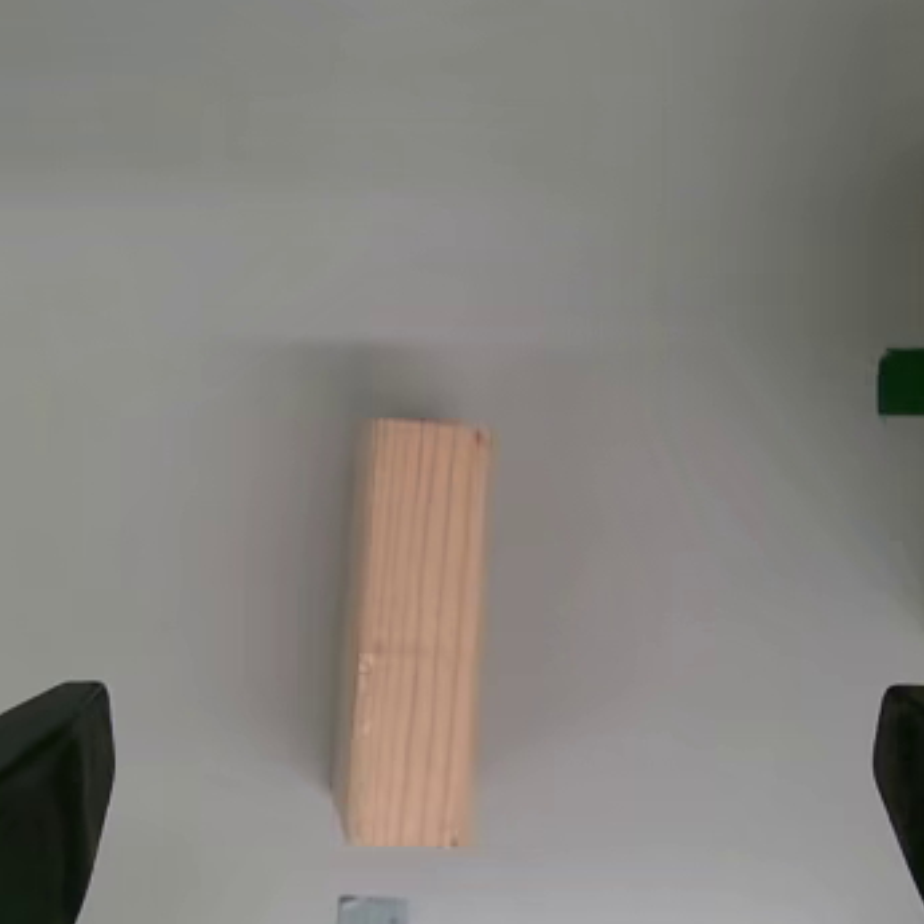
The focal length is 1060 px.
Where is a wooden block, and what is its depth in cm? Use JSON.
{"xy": [416, 585], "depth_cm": 30.3}
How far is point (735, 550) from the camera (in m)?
0.38
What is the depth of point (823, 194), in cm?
38.1
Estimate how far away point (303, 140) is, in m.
0.36
